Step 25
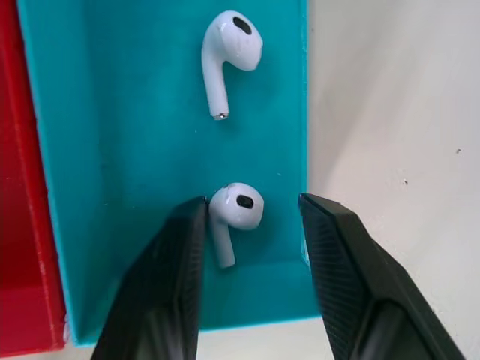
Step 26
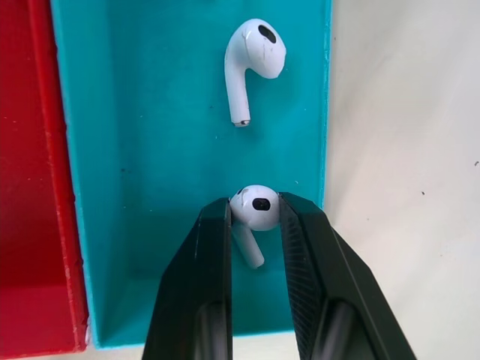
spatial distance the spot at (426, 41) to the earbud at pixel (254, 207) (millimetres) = 107
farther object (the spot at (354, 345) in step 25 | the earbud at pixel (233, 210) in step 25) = earbud at pixel (233, 210) in step 25
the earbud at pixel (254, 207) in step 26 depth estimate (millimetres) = 95
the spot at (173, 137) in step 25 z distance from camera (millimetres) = 114
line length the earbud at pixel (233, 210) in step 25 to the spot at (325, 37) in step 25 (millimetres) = 81
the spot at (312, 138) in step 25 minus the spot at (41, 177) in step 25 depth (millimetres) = 50
